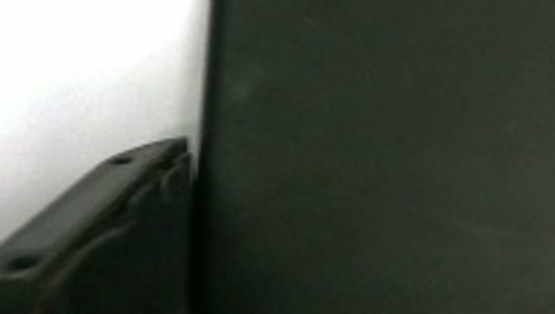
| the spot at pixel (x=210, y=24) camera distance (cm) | 10.3 |
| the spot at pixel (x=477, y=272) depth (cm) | 8.1 |
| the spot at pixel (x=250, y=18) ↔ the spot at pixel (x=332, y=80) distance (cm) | 2.0 |
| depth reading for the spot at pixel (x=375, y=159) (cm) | 8.6 |
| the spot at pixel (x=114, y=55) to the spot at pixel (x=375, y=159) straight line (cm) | 5.4 |
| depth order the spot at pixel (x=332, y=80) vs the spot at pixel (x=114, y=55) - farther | spot at pixel (x=114, y=55) |
